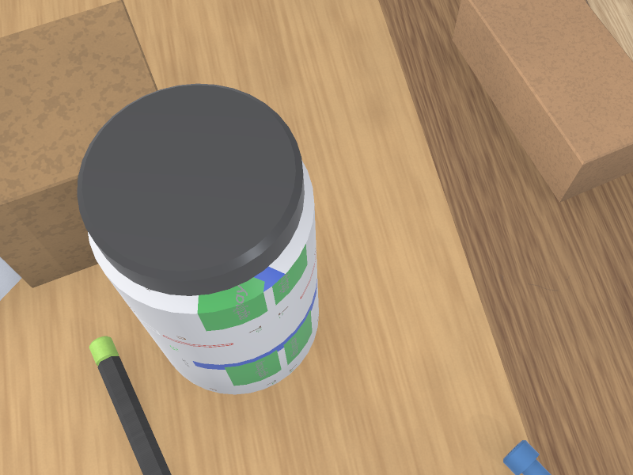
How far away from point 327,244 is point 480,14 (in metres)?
0.13

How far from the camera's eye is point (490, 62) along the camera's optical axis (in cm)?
34.9

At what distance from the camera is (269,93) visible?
0.37m

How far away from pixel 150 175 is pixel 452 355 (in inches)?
6.39

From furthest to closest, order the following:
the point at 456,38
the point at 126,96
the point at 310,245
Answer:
the point at 456,38 → the point at 126,96 → the point at 310,245

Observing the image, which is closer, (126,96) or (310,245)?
(310,245)

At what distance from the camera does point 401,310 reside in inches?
12.45

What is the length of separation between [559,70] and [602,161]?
0.153 feet

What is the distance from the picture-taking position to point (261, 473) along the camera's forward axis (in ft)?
0.95

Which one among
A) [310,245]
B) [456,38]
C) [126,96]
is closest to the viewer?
[310,245]

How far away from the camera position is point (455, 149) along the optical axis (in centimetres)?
35.2

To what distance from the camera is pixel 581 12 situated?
341 millimetres

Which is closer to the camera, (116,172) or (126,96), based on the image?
(116,172)

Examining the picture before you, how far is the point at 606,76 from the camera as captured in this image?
12.80 inches

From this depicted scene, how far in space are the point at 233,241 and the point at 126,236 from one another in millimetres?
29

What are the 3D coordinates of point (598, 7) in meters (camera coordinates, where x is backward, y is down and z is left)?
(-1.276, -0.402, -0.494)

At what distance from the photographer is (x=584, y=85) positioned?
1.060ft

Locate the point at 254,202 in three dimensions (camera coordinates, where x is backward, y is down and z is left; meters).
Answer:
(-0.197, -0.010, 0.017)

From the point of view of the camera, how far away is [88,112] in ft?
0.91

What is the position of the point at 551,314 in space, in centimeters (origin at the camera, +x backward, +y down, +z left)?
(-31.6, 3.3, -10.2)

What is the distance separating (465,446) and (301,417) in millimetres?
67

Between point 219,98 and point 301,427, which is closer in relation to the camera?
point 219,98

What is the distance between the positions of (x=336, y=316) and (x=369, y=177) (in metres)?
0.07
